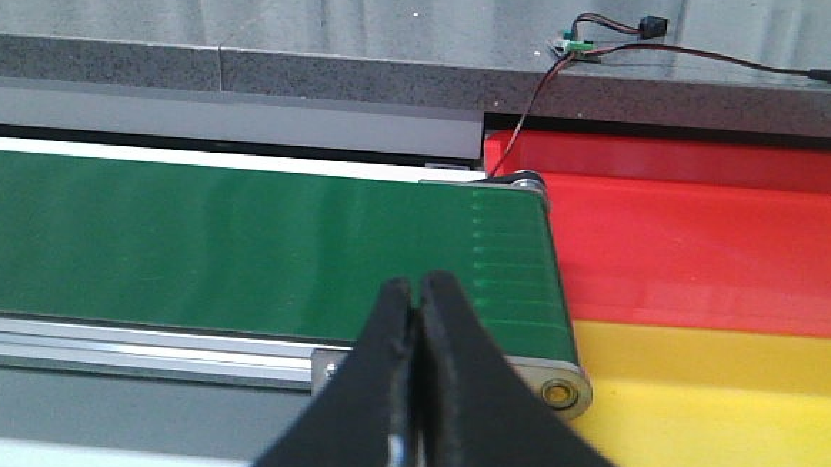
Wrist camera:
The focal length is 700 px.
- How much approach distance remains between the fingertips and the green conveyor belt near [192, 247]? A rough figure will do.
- In the pointing direction, the distance still to close between the jaws and the green conveyor belt near [192, 247] is 8in.
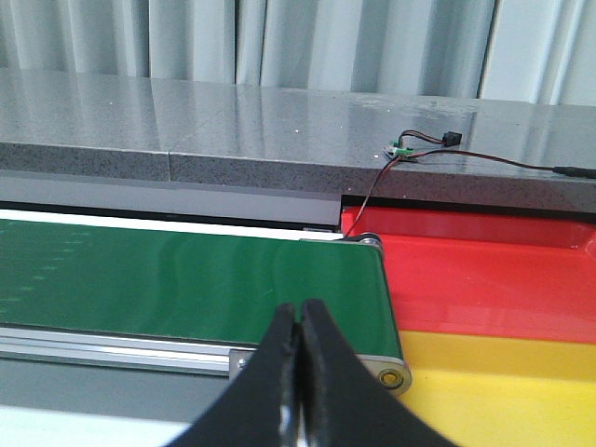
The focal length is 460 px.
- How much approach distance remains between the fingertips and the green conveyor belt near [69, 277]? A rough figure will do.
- In the pointing direction, the distance still to close between the jaws and the green conveyor belt near [69, 277] is 9in.
